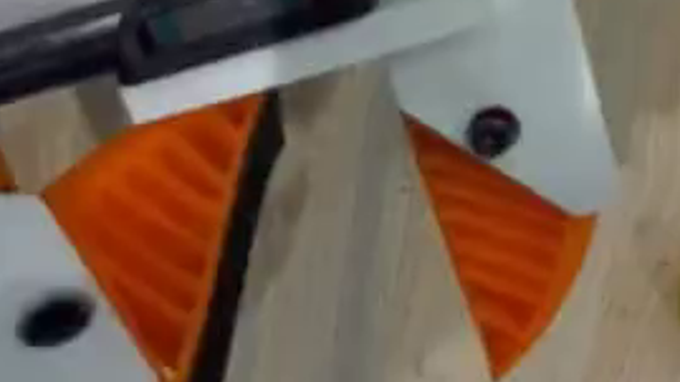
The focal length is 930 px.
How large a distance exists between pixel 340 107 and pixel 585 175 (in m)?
0.20

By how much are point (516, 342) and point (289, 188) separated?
185mm

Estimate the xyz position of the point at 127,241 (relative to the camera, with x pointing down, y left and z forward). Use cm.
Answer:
(0.9, 3.8, 17.7)

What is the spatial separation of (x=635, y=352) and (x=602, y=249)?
0.06m

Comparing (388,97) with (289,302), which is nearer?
(388,97)

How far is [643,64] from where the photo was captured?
360 mm

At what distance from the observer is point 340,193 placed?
0.39m

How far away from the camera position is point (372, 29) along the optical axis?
168 millimetres

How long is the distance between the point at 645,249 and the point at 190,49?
10.54 inches

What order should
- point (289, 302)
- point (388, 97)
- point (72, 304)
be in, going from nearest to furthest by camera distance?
point (72, 304)
point (388, 97)
point (289, 302)

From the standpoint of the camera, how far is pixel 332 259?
0.41 m

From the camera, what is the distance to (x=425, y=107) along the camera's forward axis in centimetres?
18.8

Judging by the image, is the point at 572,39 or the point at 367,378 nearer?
the point at 572,39

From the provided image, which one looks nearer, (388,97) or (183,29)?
(183,29)

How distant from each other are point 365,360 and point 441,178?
231 millimetres

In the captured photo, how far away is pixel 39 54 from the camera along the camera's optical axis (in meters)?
0.18

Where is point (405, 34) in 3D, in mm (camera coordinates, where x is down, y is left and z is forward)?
(-29, -12, 168)

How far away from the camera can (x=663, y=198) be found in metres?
0.38

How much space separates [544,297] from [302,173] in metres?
0.19

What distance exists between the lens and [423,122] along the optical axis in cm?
19.1

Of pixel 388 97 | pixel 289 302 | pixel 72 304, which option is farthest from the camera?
pixel 289 302

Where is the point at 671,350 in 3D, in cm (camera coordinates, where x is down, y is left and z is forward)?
(7.2, -14.9, 41.2)

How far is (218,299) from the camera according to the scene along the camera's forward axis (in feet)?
0.57
